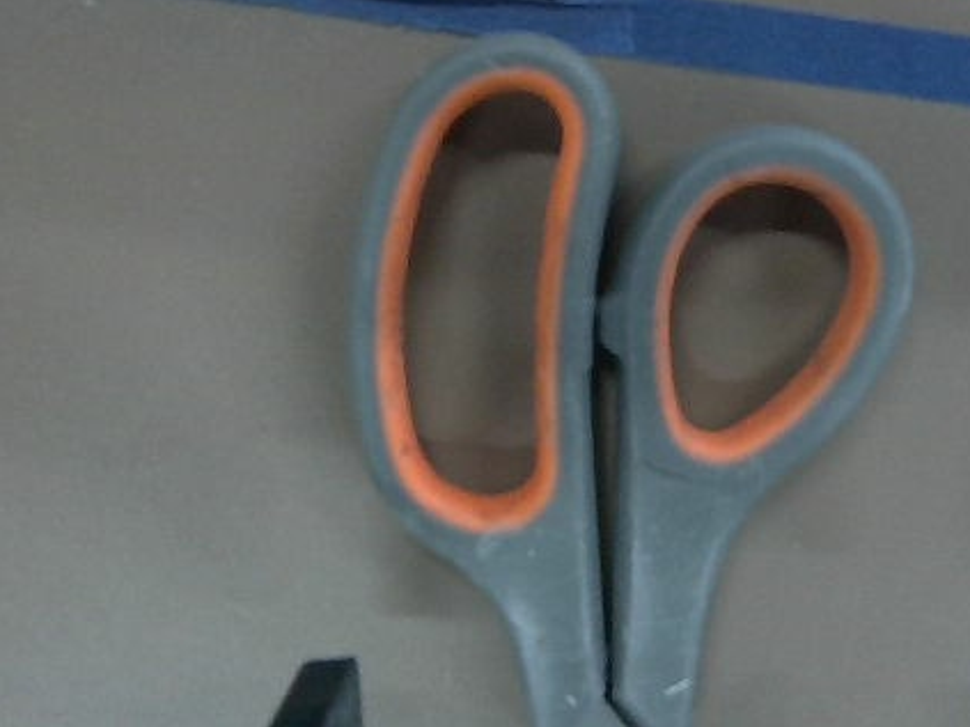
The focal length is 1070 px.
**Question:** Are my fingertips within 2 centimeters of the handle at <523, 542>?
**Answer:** no

